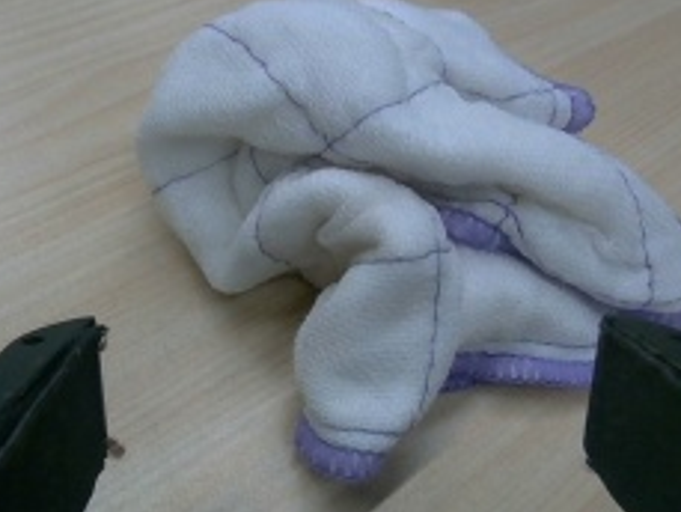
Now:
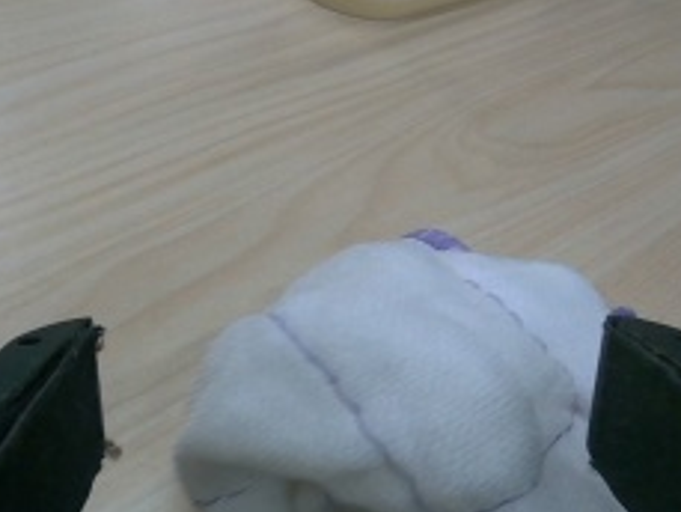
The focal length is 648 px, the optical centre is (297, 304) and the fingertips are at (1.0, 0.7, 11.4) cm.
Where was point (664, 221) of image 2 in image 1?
[588, 41]
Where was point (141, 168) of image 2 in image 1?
[119, 5]
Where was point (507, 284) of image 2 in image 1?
[404, 12]
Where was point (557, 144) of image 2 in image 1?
out of view
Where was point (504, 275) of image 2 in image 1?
[404, 9]
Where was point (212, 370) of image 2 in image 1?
[161, 73]
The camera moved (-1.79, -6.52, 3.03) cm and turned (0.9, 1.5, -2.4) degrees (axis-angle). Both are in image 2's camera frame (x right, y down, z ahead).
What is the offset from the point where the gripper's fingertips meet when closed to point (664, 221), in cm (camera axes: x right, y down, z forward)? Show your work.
In image 1: (588, 41)
Lens distortion: small
Corrected for the turn = (588, 41) rotated by (-0.9, -1.5, 2.4) degrees = (576, 68)
Disparity in y = 68 - 221 = -153 px
Pixels from centre = 68 - 304 = -236 px
Depth = (focal length × move down - pixels from centre × move ahead) / disparity = (648 × (-6.52) - (-236) × 3.03) / (-153) = (-4224.96 - (-715.08)) / (-153) = -3509.88 / (-153) = 22.9 cm
Right of the camera = (x - centre x) × depth / focal length = (664 - 297) × 22.9 / 648 = 13.0 cm
Down from the camera = (y - centre y) × depth / focal length = (221 - 304) × 22.9 / 648 = -2.9 cm
Offset = (right, down, depth) - fingertips = (13.0, -2.9, 22.9) - (1.0, 0.7, 11.4) = (12.0, -3.6, 11.5) cm
Between the fingers? no
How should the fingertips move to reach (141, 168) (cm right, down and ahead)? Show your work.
In image 1: (119, 5)
Lens distortion: small
Corrected for the turn = (119, 5) rotated by (-0.9, -1.5, 2.4) degrees = (114, 8)
Disparity in y = 8 - 168 = -160 px
Pixels from centre = 8 - 304 = -296 px
Depth = (focal length × move down - pixels from centre × move ahead) / disparity = (648 × (-6.52) - (-296) × 3.03) / (-160) = (-4224.96 - (-896.88)) / (-160) = -3328.08 / (-160) = 20.8 cm
Right of the camera = (x - centre x) × depth / focal length = (141 - 297) × 20.8 / 648 = -5.0 cm
Down from the camera = (y - centre y) × depth / focal length = (168 - 304) × 20.8 / 648 = -4.4 cm
Offset = (right, down, depth) - fingertips = (-5.0, -4.4, 20.8) - (1.0, 0.7, 11.4) = (-6.0, -5.1, 9.4) cm
Between the fingers? no
